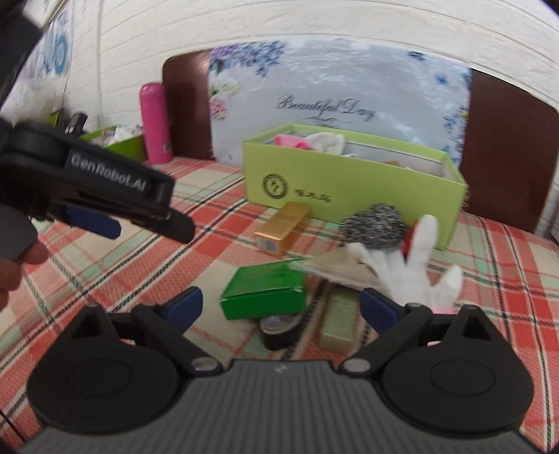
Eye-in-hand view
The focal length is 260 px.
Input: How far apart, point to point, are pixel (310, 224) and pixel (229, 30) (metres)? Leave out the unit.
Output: 0.430
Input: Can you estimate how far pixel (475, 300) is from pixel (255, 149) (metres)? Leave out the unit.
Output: 0.310
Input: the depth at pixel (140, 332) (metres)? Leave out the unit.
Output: 0.076
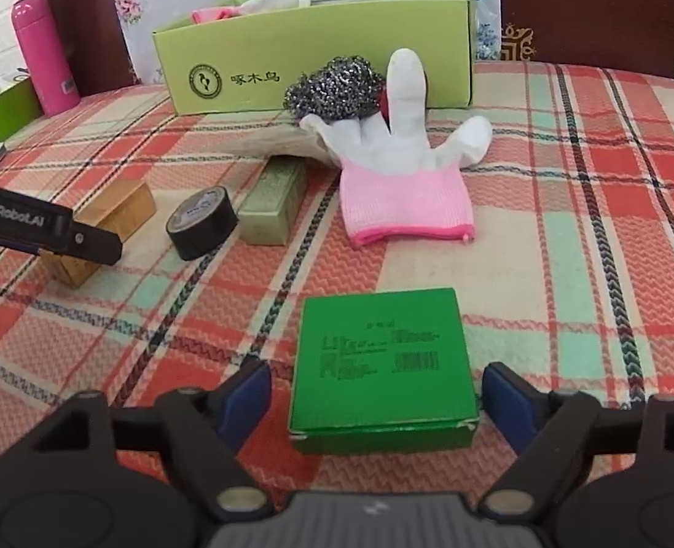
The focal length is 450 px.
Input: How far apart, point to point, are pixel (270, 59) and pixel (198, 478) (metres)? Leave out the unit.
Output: 0.344
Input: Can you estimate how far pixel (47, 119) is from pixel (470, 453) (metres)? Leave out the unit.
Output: 0.679
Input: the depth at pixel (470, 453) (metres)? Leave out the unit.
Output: 0.140
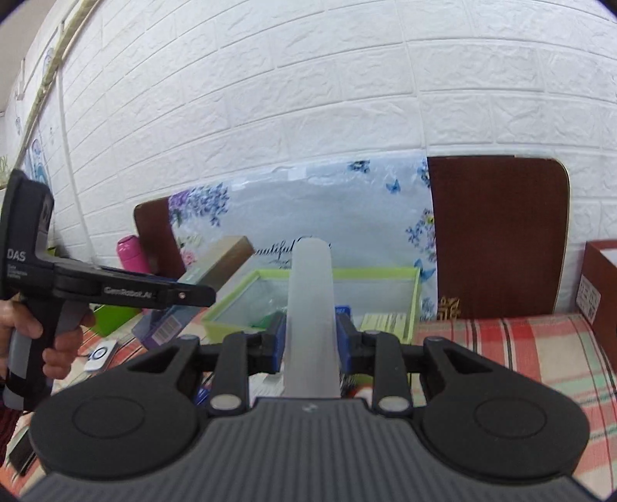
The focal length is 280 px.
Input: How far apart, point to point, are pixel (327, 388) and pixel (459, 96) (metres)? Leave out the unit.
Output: 0.374
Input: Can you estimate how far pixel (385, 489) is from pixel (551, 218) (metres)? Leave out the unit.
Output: 0.415
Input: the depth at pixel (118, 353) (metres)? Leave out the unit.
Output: 0.454
